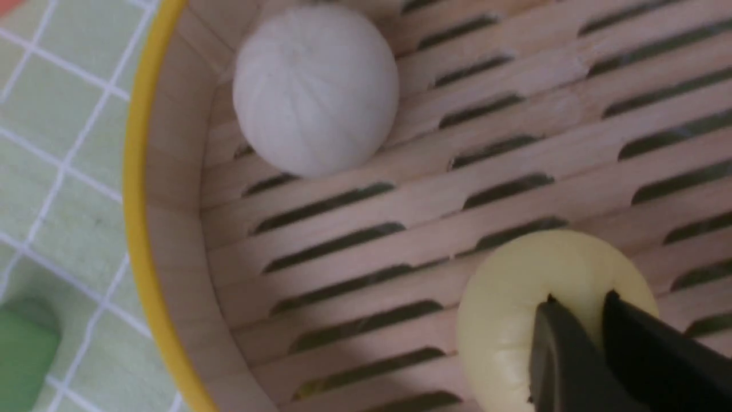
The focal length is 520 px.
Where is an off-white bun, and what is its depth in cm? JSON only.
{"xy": [314, 88], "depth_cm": 15.0}
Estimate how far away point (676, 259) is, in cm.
15.6
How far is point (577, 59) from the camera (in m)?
0.172
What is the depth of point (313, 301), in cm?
17.5
